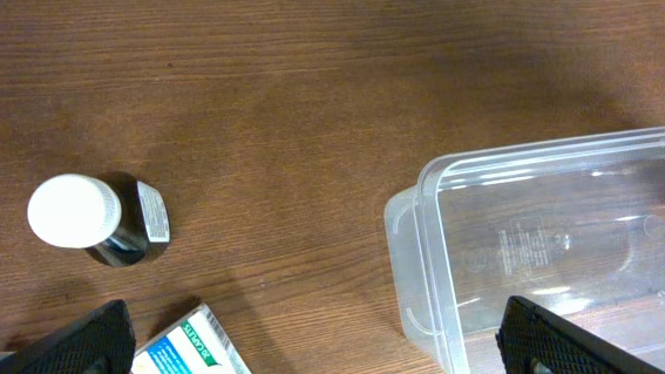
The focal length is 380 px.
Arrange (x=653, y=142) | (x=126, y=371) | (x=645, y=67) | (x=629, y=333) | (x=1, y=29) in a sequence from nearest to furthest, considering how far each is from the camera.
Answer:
(x=126, y=371)
(x=653, y=142)
(x=1, y=29)
(x=629, y=333)
(x=645, y=67)

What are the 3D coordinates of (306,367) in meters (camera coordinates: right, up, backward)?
(-0.018, -0.125, -0.262)

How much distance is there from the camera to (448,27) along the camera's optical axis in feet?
1.06

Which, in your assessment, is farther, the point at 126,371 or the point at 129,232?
the point at 129,232

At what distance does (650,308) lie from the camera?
319 mm

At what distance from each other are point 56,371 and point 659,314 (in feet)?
1.36

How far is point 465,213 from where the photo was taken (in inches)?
11.84

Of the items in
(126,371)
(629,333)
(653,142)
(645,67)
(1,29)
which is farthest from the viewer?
(645,67)

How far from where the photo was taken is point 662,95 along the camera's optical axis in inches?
13.99

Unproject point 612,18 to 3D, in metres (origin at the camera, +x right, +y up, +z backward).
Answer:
(0.261, 0.157, -0.358)

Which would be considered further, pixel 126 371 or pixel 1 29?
pixel 1 29

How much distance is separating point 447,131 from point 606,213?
0.507 feet

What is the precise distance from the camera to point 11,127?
0.819 feet

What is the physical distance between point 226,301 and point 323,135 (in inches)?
5.44

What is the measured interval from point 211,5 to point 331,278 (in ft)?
0.74

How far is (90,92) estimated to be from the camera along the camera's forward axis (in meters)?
0.26

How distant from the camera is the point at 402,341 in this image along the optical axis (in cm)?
27.7

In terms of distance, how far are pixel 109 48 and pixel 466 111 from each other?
0.28m

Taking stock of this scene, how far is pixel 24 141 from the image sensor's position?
0.25 metres

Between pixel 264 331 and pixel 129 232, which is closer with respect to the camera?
pixel 129 232

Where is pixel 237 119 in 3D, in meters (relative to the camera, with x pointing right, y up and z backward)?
(-0.070, 0.050, -0.279)

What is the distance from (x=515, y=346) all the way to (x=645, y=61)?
39.5 centimetres

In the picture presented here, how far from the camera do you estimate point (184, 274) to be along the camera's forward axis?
0.26 metres
